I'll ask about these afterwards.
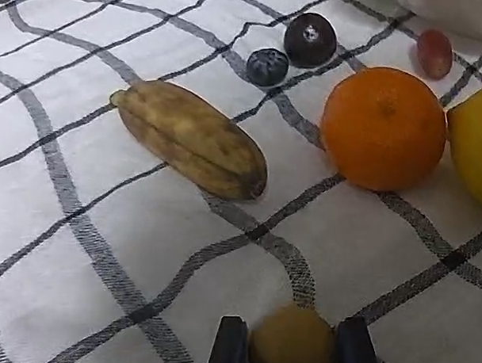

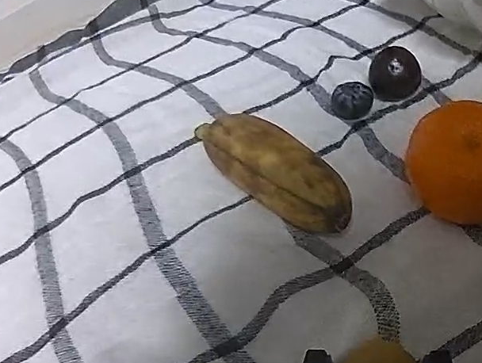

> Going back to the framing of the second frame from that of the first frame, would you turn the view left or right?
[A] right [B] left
B
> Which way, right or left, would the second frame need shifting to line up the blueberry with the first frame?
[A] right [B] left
B
